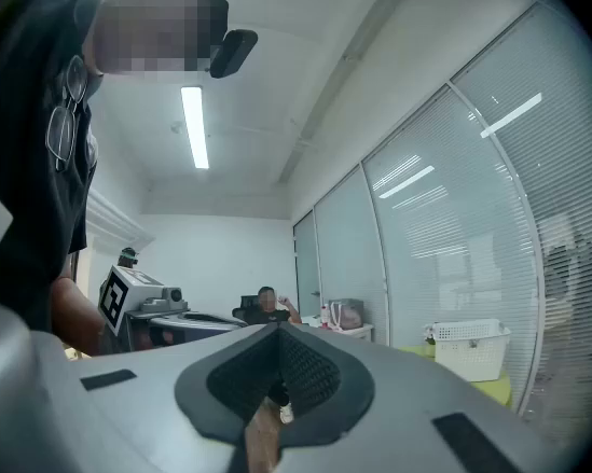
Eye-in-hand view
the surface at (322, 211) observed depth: 2.40 meters
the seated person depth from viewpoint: 1.71 meters
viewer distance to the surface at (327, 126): 2.24 meters
